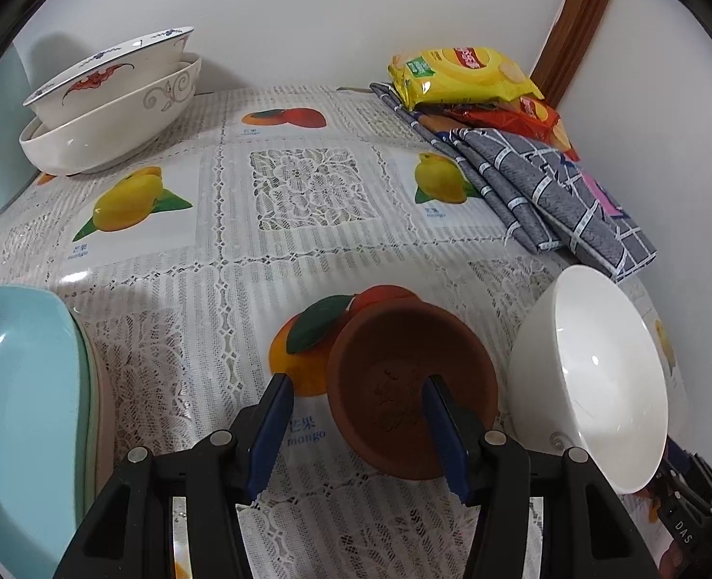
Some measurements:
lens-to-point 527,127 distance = 30.1 centimeters
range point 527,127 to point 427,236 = 27.5 centimeters
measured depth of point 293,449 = 10.7 centimeters
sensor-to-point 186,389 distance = 10.8 centimeters
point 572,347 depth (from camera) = 14.3 centimeters
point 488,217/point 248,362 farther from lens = Point 488,217
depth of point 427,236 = 19.5 centimeters
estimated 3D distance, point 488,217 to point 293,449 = 22.2 centimeters
